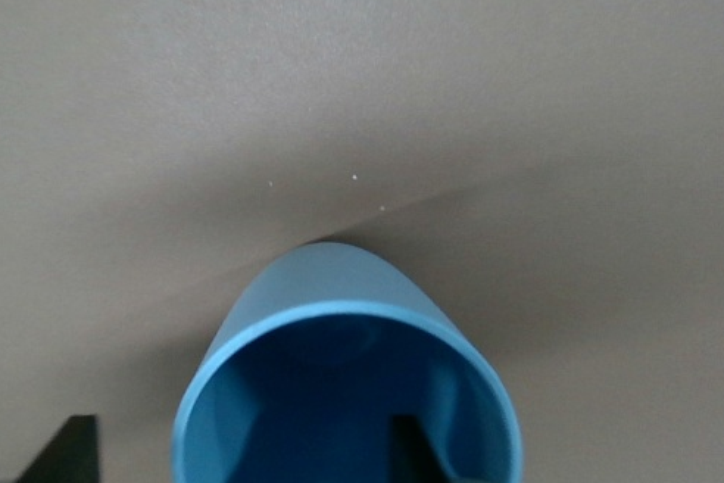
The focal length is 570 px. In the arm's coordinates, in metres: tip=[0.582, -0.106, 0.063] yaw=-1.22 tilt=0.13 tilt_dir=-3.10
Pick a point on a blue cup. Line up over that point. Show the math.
Blue cup: pixel (331, 345)
Where the gripper would land: (261, 330)
Error right in the image: about 0.030 m
Error up in the image: about -0.007 m
Image right, in the arm's axes = (cos(yaw), sin(yaw)) = (cos(-1.22), sin(-1.22)) = (0.344, -0.939)
Image up, in the arm's axes = (-sin(yaw), cos(yaw)) = (0.939, 0.344)
Move = error right * image right + error up * image up = 0.030 * (0.344, -0.939) + (-0.007) * (0.939, 0.344) = (0.004, -0.031) m
New position = tip + move = (0.582, -0.106) + (0.004, -0.031) = (0.586, -0.137) m
Length of the move = sqrt(0.004^2 + (-0.031)^2) = 0.031 m
Lined up before moving (within 0.02 m)? 0.031 >= 0.02, so no
